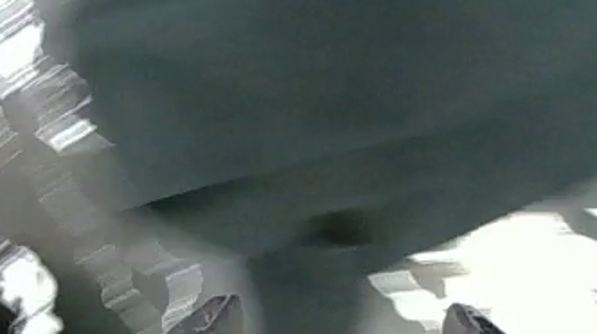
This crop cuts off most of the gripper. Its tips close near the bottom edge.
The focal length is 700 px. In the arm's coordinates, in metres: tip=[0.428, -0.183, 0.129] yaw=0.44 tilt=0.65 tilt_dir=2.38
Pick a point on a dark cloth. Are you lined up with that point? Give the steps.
Dark cloth: at (358, 42)
Spot straight below the gripper: (428, 204)
Gap right in the image ≈ -0.026 m
Gap up in the image ≈ 0.057 m
Image right, in the arm's axes = (cos(yaw), sin(yaw)) = (cos(0.44), sin(0.44)) = (0.905, 0.426)
Image up, in the arm's axes = (-sin(yaw), cos(yaw)) = (-0.426, 0.905)
Move = gap right · image right + gap up · image up = -0.026 · (0.905, 0.426) + 0.057 · (-0.426, 0.905) = (-0.048, 0.041) m
Goal = tip + move = (0.428, -0.183) + (-0.048, 0.041) = (0.380, -0.142) m
Length of the move = √((-0.048)² + 0.041²) = 0.063 m
Lined up (within 0.02 m)? 0.063 ≥ 0.02, so no
